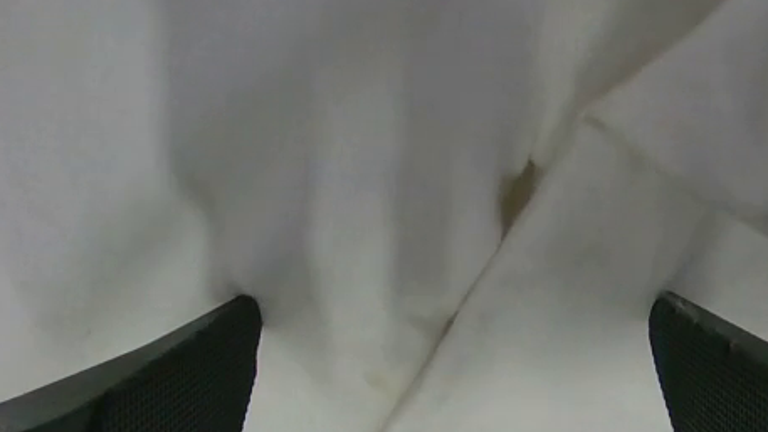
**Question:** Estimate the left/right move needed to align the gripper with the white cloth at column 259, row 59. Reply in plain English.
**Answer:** Roughly 1.4 inches left.

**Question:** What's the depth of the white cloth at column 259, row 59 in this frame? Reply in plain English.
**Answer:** That's 4.7 inches.

